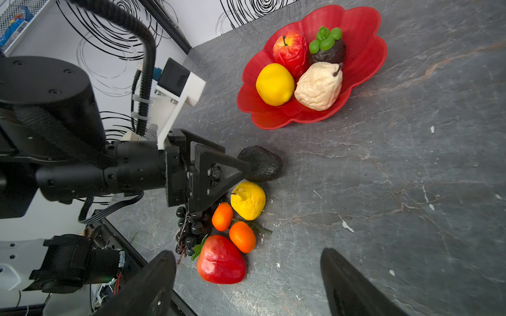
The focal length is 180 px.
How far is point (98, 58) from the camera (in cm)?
60.2
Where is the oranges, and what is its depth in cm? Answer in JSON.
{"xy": [242, 236], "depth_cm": 25.2}
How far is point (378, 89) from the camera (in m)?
0.268
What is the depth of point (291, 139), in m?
0.316
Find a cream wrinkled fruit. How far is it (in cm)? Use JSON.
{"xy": [319, 86], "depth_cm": 24.5}
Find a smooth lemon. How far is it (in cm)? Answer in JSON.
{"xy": [275, 84], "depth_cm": 31.8}
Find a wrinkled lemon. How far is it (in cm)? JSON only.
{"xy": [248, 201], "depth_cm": 26.1}
